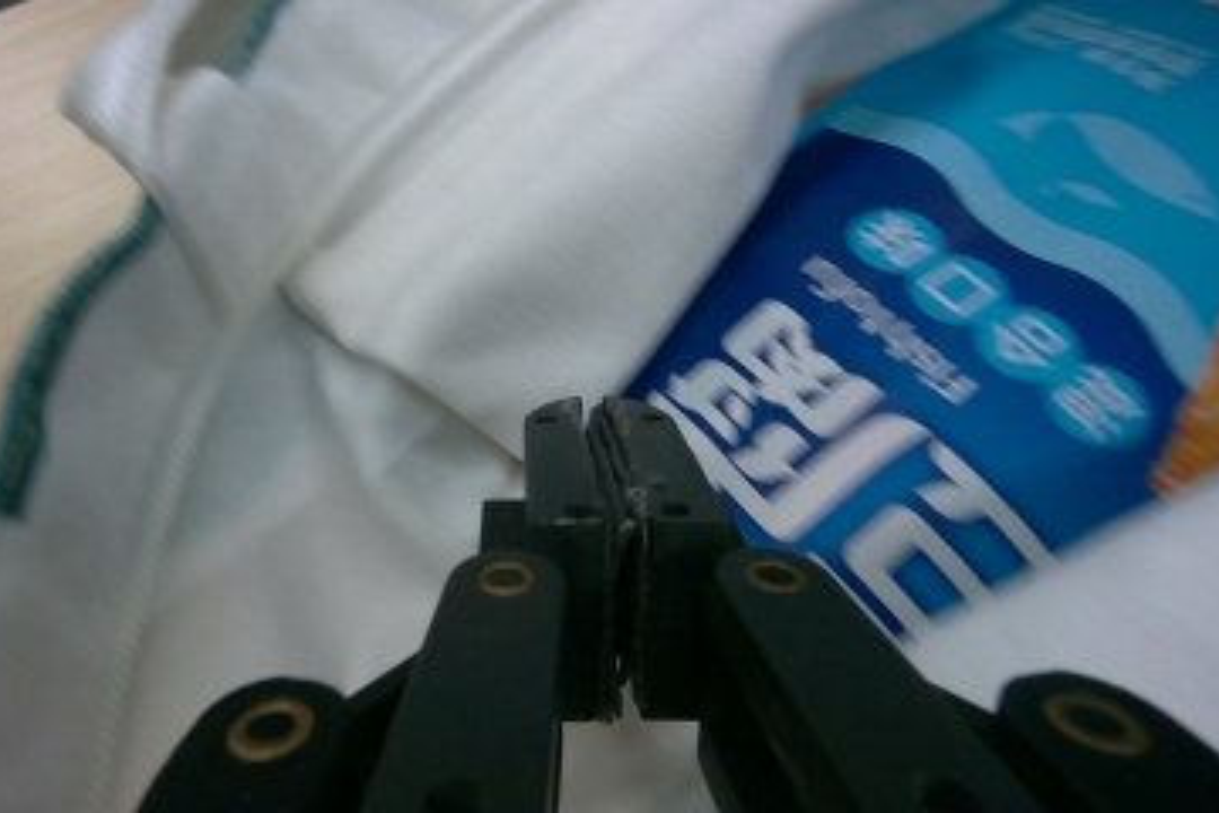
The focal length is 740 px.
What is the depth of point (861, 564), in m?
0.13
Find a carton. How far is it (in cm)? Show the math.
Position in the image: (902, 391)
Edges: (799, 141), (1182, 402)
Apparent span = sqrt((1182 - 799)^2 + (402 - 141)^2) = 463 px
Real span: about 8.9 cm
Depth = focal length * real span / apparent span = 740 * 8.9 / 463 = 14.2 cm
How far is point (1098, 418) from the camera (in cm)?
13.1
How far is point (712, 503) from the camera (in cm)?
8.1
